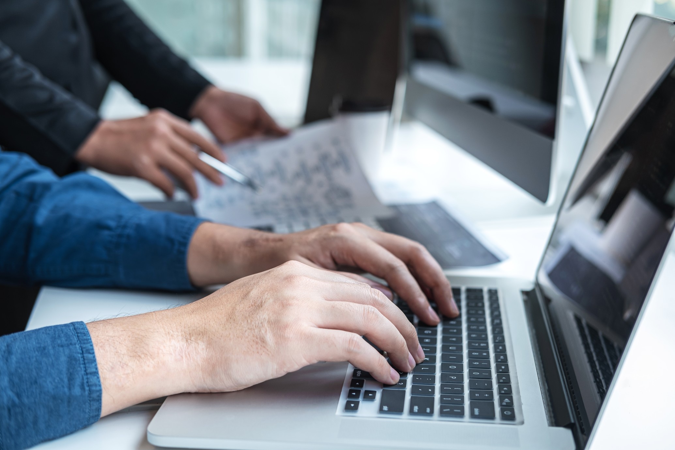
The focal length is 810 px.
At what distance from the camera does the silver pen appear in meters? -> 0.977 m.
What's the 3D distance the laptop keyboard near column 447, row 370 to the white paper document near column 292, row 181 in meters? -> 0.407 m.
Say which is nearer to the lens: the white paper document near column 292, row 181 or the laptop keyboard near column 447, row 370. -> The laptop keyboard.
